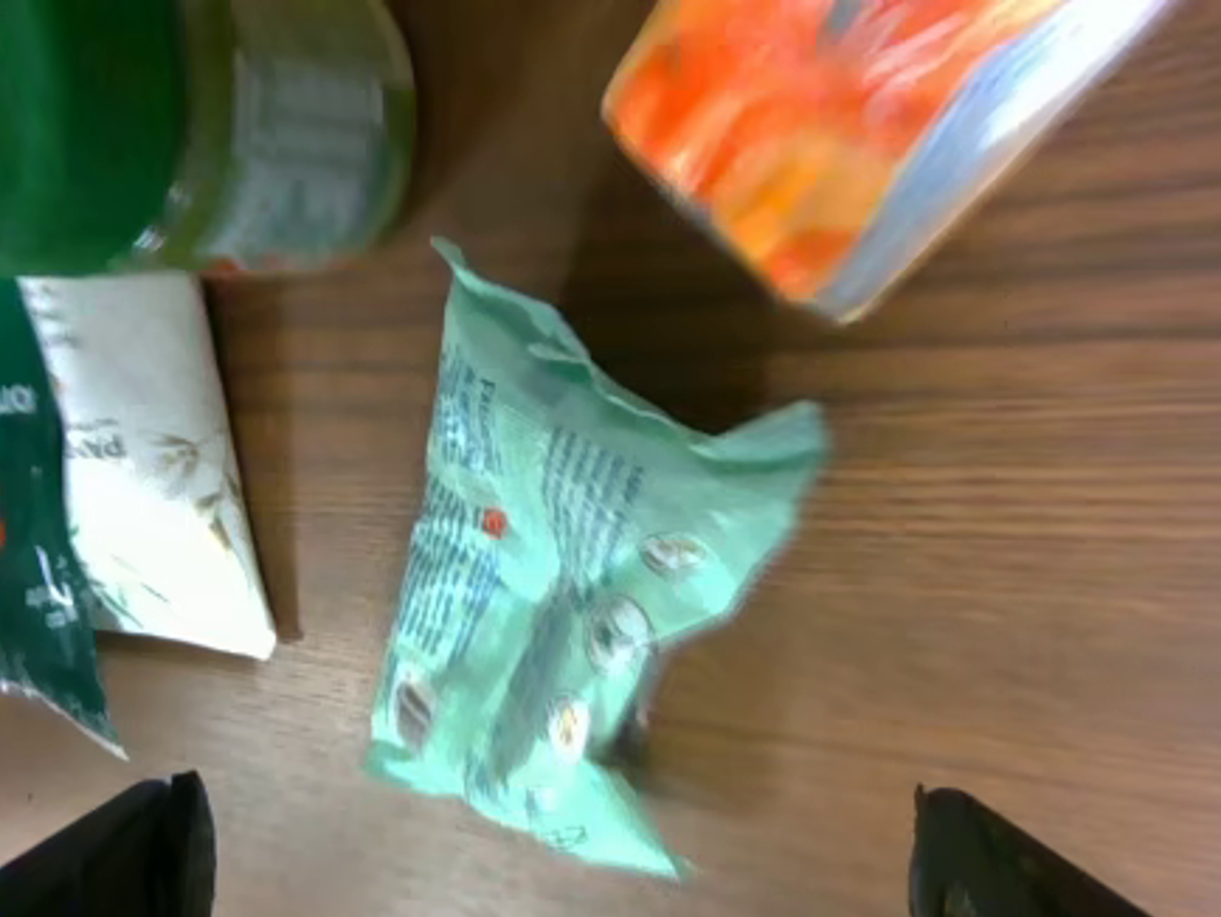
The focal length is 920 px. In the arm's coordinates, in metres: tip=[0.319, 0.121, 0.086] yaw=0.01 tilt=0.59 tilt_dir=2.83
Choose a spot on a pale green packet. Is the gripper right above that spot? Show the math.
Pale green packet: at (606, 521)
Where the gripper would land: (809, 585)
Gap right in the image ≈ -0.021 m
Gap up in the image ≈ 0.019 m
Image right, in the arm's axes = (cos(yaw), sin(yaw)) = (cos(0.01), sin(0.01)) = (1.000, 0.010)
Image up, in the arm's axes = (-sin(yaw), cos(yaw)) = (-0.010, 1.000)
Move = gap right × image right + gap up × image up = -0.021 × (1.000, 0.010) + 0.019 × (-0.010, 1.000) = (-0.021, 0.019) m
New position = tip + move = (0.319, 0.121) + (-0.021, 0.019) = (0.298, 0.140) m
Length of the move = √((-0.021)² + 0.019²) = 0.028 m
Lined up (within 0.02 m)? 0.028 ≥ 0.02, so no
